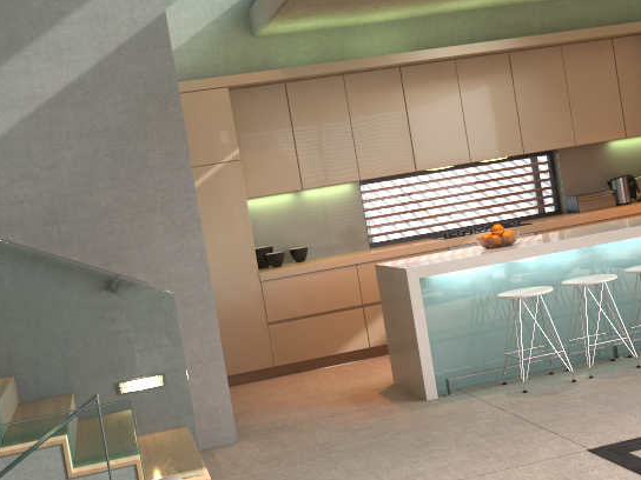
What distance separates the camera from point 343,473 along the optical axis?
5533 millimetres

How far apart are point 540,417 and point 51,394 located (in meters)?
2.75

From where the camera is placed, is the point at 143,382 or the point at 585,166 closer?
the point at 143,382

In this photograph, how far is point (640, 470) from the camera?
4737 millimetres

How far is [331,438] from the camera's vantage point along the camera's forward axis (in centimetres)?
636

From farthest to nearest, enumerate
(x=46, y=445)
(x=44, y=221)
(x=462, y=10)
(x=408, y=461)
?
(x=462, y=10) > (x=44, y=221) > (x=408, y=461) > (x=46, y=445)

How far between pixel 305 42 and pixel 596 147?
302 centimetres

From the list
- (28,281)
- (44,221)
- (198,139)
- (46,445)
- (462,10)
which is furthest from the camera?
(462,10)

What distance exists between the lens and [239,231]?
872 centimetres

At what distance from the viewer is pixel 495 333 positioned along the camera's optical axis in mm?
7217

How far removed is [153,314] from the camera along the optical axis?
17.2ft

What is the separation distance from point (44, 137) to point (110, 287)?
1621 mm

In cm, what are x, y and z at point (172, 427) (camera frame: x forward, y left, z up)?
(527, 74, -95)

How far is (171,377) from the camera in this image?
527 cm

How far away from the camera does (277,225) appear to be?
9.41 metres

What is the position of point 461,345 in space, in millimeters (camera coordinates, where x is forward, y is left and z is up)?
(7168, -973, -728)

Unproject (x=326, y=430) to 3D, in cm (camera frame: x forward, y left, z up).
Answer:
(660, -4, -120)

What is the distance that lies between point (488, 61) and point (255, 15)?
2145 millimetres

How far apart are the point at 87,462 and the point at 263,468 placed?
289 centimetres

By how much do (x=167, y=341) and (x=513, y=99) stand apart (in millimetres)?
5211

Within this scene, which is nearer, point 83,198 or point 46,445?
point 46,445

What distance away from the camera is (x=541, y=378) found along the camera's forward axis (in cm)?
705

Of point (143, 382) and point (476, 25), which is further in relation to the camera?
point (476, 25)
